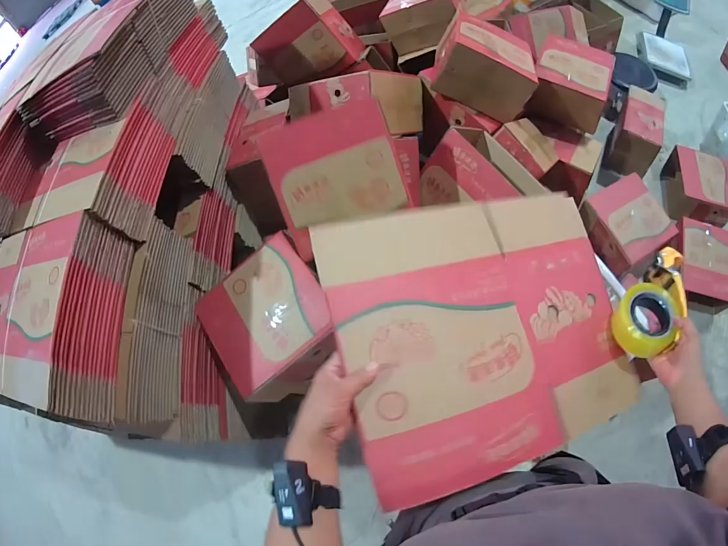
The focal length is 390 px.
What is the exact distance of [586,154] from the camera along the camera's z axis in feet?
3.70

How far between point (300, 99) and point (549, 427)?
0.98m

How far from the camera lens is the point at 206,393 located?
0.89m

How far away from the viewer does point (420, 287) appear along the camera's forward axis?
0.49 metres

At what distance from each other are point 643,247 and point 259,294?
3.958 feet

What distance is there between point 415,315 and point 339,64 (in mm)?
1003

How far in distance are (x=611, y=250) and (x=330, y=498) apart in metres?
1.22

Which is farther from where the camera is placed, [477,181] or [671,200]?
[671,200]

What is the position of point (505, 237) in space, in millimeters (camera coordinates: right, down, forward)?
(203, -51, 533)

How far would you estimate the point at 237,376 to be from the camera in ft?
2.63

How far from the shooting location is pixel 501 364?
1.512 feet

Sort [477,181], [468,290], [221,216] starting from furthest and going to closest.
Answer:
[221,216]
[477,181]
[468,290]

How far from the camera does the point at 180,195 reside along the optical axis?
0.93m

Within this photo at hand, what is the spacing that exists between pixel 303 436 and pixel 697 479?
0.44m

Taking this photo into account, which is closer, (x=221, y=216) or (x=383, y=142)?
(x=383, y=142)

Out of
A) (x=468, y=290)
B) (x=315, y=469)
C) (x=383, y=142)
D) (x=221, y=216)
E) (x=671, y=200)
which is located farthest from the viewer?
(x=671, y=200)

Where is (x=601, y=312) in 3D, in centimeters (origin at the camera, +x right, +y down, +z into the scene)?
(36.6, 6.5, 51.9)

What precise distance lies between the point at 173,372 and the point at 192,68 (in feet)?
2.54

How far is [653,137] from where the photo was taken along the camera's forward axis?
3.762 ft

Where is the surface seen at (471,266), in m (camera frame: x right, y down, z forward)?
(0.146, -0.008, 0.514)

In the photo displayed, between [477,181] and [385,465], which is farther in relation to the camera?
[477,181]

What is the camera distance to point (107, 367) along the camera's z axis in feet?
2.05

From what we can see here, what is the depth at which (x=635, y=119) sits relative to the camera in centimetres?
116.3
